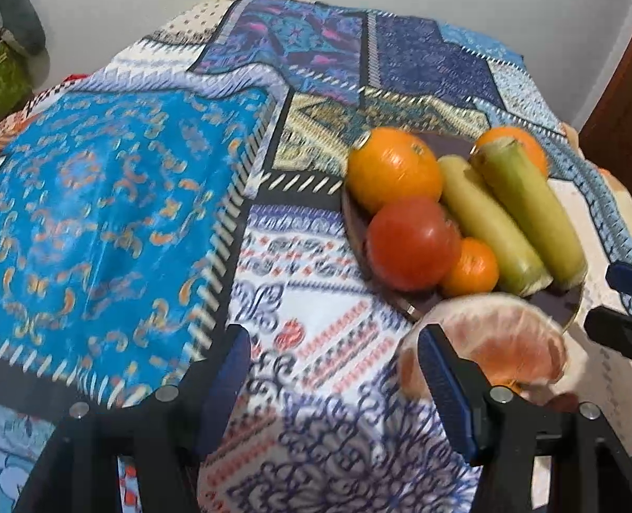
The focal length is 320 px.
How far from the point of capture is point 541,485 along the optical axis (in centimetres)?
11.2

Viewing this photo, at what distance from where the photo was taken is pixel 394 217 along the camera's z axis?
0.147 m

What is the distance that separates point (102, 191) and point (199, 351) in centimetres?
11.3

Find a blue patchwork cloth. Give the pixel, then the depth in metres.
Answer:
(98, 224), 0.156 metres

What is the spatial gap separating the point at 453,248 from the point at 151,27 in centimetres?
132.2

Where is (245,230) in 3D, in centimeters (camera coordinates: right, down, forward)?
(-4.2, -1.5, 18.9)

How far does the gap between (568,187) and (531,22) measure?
1.471 metres

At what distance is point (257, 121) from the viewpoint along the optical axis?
22.8 centimetres

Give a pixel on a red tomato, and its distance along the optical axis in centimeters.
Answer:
[411,245], 14.1 centimeters

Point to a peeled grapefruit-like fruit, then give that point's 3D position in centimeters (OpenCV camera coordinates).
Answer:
(492, 345), at (8.1, 4.2, 12.9)

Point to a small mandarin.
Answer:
(471, 267)

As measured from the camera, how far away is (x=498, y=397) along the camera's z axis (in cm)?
6.7

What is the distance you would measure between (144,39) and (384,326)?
408mm

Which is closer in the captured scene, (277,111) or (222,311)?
(222,311)

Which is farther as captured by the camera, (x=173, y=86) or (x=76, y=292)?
(x=173, y=86)

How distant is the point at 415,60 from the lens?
15.08 inches

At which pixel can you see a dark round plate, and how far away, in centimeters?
(558,300), 17.6 centimeters

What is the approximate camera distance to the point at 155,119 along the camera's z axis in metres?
0.203

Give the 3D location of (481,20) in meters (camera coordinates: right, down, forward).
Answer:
(0.717, -1.051, 1.006)

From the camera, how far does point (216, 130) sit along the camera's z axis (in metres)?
0.232

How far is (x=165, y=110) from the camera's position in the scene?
217 mm
